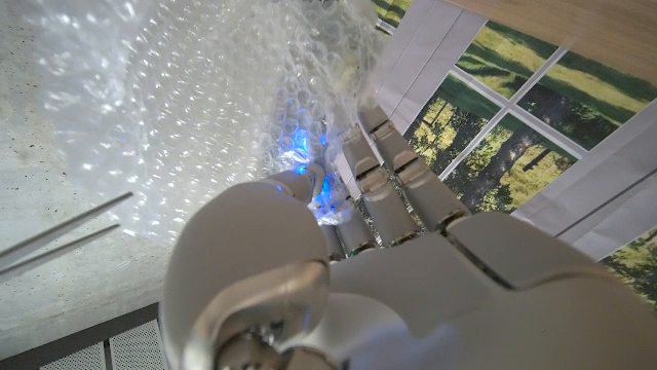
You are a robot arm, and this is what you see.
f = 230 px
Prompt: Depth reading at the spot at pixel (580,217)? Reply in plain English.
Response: Somewhere near 31.9cm.

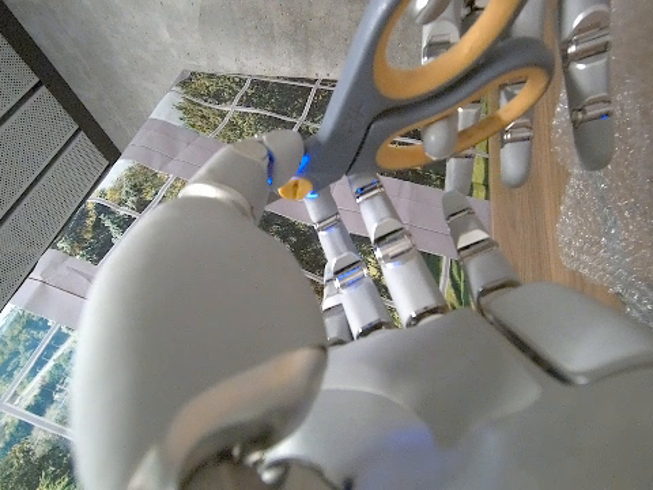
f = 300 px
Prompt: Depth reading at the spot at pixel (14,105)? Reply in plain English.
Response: Somewhere near 107.9cm.

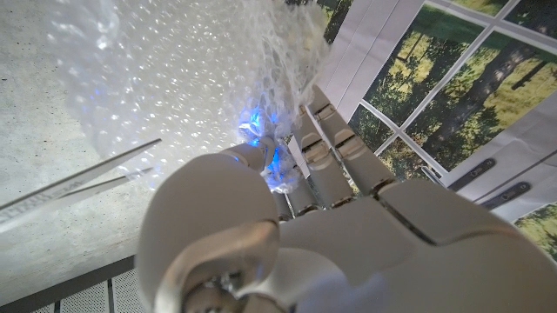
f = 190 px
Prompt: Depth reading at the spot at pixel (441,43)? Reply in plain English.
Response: Somewhere near 35.2cm.

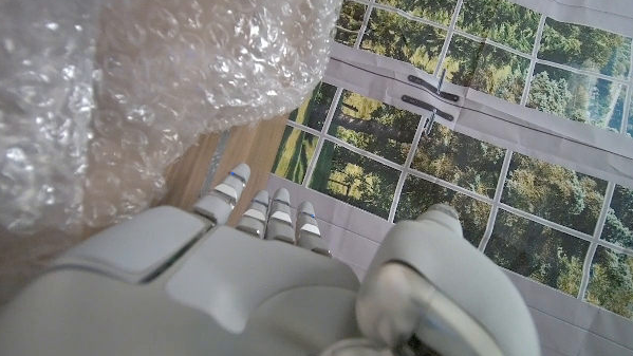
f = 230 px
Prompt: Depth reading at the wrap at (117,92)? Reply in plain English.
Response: Somewhere near 10.2cm.

